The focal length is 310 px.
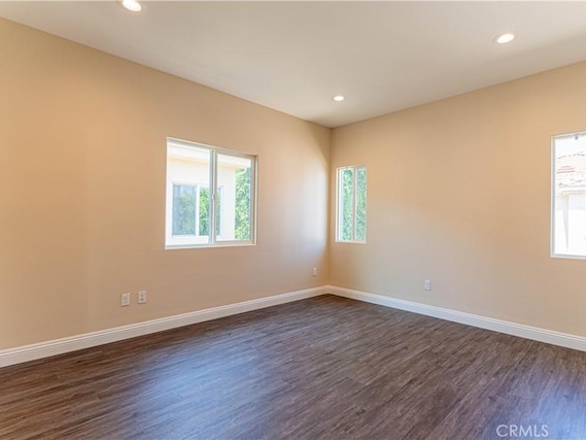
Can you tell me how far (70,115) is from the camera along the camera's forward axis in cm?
298

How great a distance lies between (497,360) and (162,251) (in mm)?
3570

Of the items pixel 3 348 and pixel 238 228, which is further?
pixel 238 228

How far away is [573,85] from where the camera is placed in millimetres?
3004

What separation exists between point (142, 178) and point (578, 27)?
4.28 meters

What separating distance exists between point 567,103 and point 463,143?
41.1 inches

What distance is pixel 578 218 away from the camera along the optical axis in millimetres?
3016

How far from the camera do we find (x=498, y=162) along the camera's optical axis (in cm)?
350

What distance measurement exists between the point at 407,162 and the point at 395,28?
2160mm

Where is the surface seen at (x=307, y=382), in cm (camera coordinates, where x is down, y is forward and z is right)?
(126, 237, 12)

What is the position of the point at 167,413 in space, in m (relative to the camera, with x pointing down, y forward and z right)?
(1.24, 2.01, -0.80)

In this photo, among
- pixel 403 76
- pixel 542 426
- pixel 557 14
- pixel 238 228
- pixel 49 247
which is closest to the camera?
pixel 542 426

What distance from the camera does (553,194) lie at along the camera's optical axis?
3128mm

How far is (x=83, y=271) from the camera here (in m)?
3.05

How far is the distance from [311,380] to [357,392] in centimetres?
37

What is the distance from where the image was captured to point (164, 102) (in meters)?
3.55

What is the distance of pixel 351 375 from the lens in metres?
2.48

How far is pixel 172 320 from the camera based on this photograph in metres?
3.60

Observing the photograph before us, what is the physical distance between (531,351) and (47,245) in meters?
4.66

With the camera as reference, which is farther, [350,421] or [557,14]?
[557,14]

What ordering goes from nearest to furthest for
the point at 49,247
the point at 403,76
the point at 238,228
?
the point at 49,247
the point at 403,76
the point at 238,228

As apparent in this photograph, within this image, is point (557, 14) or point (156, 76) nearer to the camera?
point (557, 14)

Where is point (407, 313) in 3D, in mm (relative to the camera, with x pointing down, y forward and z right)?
(1297, 4175, 1590)
